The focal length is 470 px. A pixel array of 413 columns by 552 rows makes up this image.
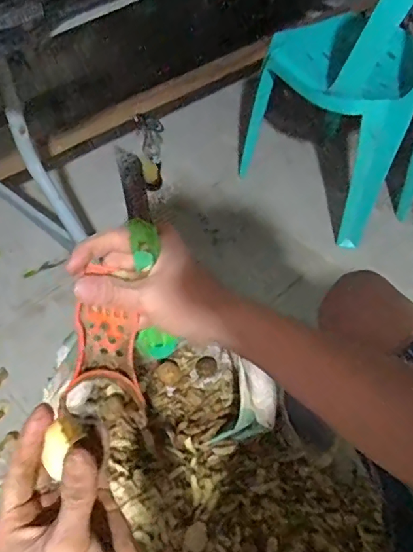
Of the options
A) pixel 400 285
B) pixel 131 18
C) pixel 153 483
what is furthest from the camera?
pixel 131 18

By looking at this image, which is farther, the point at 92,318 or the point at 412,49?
the point at 412,49

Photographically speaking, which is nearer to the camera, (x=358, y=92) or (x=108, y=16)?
(x=358, y=92)

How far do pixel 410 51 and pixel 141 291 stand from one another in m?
1.119

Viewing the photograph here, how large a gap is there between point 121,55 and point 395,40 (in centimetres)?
74.9

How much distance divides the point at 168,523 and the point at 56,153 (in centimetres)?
108.8

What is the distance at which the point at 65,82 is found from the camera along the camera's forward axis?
1.370m

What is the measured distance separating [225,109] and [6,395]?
3.667 ft

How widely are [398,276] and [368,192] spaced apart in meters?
0.238

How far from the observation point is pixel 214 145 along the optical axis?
5.365 feet

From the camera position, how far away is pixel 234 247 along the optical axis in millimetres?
1293

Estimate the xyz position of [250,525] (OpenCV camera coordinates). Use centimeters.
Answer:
(6.8, 38.6, 72.1)

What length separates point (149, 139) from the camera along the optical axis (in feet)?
4.244

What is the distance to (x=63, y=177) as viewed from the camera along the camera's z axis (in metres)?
1.438

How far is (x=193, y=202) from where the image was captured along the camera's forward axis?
130.6 cm

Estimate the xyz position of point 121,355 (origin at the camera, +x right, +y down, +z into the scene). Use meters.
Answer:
(-0.060, 0.056, 0.329)

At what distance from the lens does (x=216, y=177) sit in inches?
65.67

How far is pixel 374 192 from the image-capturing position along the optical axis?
1.192 meters

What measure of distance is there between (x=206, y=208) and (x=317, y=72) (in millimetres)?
435

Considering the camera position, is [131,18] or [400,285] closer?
[400,285]

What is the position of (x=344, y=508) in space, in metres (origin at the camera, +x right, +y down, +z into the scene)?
(0.243, 0.410, 0.823)

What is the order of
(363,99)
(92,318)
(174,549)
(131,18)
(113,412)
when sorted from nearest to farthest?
(92,318), (174,549), (113,412), (363,99), (131,18)

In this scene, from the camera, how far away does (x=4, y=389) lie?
1.009 m
